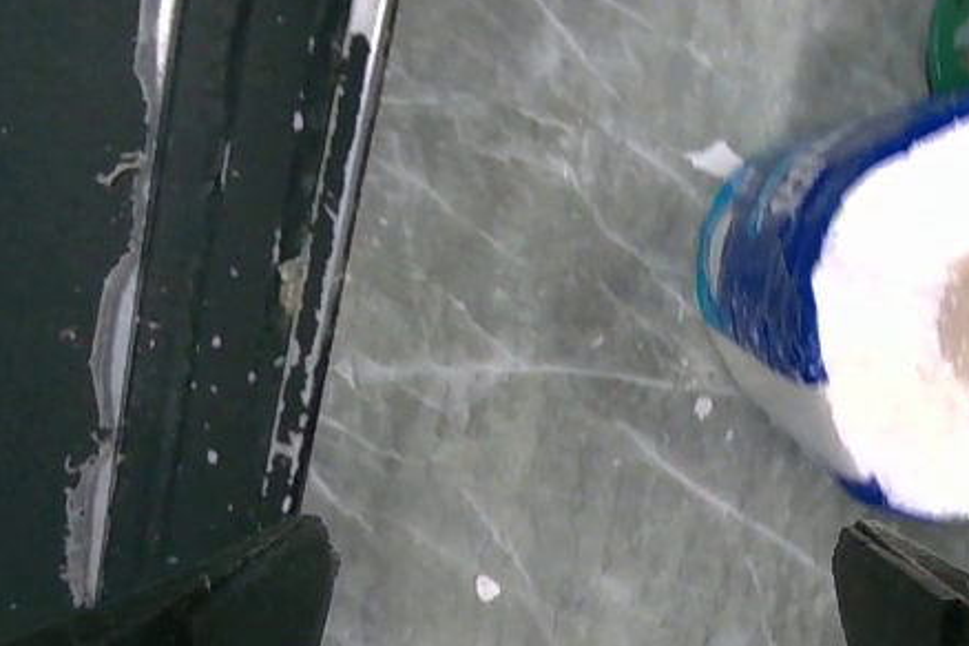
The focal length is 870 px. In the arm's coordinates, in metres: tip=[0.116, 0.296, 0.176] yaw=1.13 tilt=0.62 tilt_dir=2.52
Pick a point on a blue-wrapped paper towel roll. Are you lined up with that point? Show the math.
Blue-wrapped paper towel roll: at (950, 288)
Where the gripper would land if it went straight down: (549, 349)
Error right in the image ≈ 0.089 m
Error up in the image ≈ 0.034 m
Image right, in the arm's axes = (cos(yaw), sin(yaw)) = (cos(1.13), sin(1.13)) = (0.427, 0.904)
Image up, in the arm's axes = (-sin(yaw), cos(yaw)) = (-0.904, 0.427)
Move = error right * image right + error up * image up = 0.089 * (0.427, 0.904) + 0.034 * (-0.904, 0.427) = (0.007, 0.095) m
Target = tip + move = (0.116, 0.296) + (0.007, 0.095) = (0.123, 0.391) m
Length of the move = sqrt(0.007^2 + 0.095^2) = 0.095 m
Lined up (within 0.02 m)? 0.095 >= 0.02, so no
